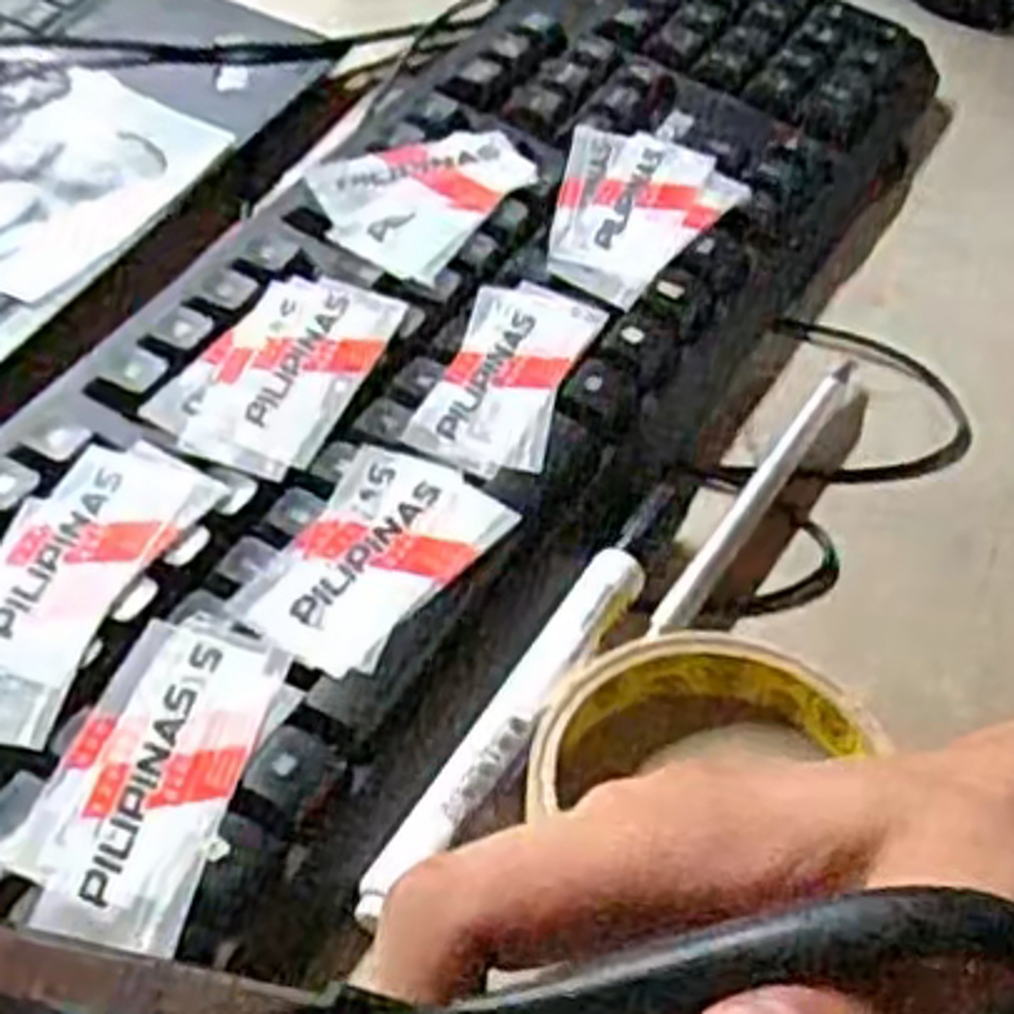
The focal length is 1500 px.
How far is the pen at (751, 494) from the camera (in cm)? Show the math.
Edges: (853, 365), (655, 638)
Physical span across the line of sight: about 9.6 cm
Apparent span = sqrt((853 - 655)^2 + (638 - 365)^2) = 337 px
Distance from the camera = focal length * physical span / apparent span = 1500 * 9.6 / 337 = 42.7 cm
